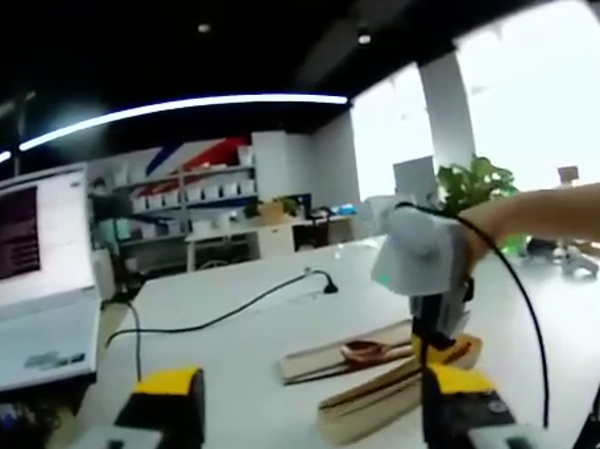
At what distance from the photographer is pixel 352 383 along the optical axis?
0.979 feet

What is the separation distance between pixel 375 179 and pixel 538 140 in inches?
101.43

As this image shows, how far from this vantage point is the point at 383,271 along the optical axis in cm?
23.6

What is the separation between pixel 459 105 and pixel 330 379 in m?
2.97

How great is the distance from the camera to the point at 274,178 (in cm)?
517.0

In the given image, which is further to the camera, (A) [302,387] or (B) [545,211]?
(A) [302,387]

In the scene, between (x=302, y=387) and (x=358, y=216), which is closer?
(x=302, y=387)

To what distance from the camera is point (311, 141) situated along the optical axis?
541.6cm

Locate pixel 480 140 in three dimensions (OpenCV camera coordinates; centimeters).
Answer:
(176.8, -88.4, 222.8)

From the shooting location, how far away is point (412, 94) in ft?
9.89

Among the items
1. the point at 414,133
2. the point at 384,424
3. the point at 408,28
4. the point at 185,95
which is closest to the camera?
the point at 384,424

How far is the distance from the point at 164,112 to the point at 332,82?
2874 millimetres

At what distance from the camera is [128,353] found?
403 mm

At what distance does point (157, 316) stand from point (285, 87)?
399.7cm

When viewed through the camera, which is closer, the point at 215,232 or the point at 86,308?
the point at 86,308

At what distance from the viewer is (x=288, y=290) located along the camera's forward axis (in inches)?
27.97

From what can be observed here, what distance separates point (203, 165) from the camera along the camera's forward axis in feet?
15.94

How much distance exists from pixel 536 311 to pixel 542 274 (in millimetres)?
259

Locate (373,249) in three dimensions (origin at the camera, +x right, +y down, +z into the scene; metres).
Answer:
(0.306, 0.102, 1.115)

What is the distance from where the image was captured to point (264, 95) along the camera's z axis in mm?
3505

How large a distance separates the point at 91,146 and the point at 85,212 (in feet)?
17.87

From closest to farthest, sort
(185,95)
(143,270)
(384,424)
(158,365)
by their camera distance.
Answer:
(384,424), (158,365), (185,95), (143,270)

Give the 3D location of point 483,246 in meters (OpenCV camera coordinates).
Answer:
(0.169, 0.018, 0.215)
